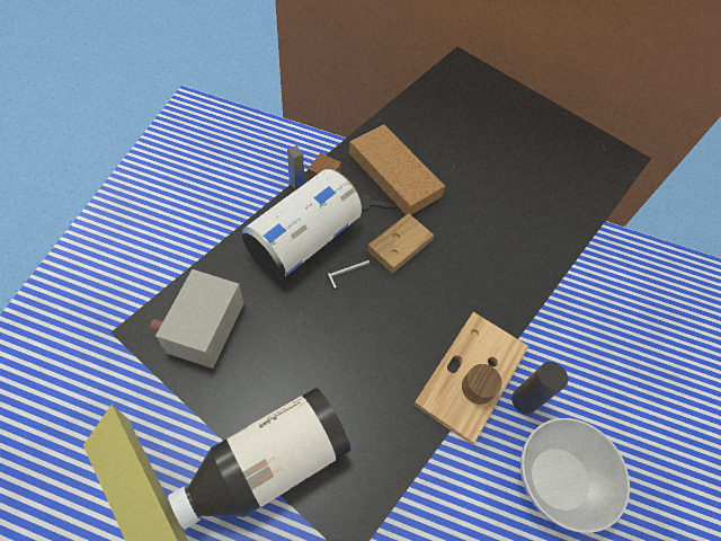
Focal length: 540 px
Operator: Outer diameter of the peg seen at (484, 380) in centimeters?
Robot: 3
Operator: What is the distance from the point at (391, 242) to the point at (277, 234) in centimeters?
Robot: 14
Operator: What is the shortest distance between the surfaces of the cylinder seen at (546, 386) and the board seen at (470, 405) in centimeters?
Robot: 1
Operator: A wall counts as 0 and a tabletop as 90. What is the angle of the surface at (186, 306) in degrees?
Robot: 90
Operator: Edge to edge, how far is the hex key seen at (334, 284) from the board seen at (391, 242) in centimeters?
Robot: 1
